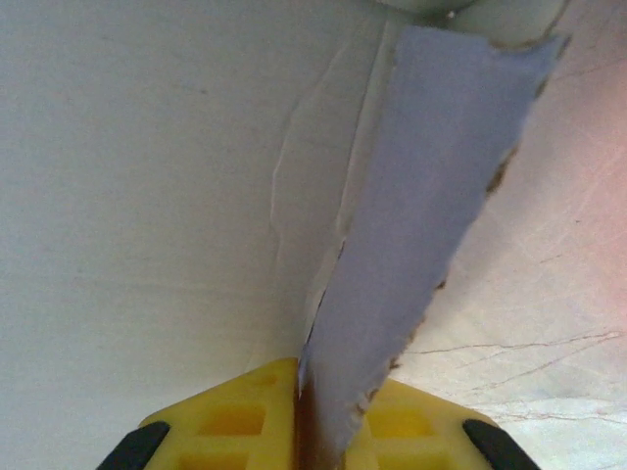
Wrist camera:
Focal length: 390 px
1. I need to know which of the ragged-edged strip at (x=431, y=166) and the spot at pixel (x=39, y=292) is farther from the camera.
spot at pixel (x=39, y=292)
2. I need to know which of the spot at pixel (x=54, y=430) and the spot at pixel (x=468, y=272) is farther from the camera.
spot at pixel (x=54, y=430)
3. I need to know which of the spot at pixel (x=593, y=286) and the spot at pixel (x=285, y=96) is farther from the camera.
spot at pixel (x=593, y=286)
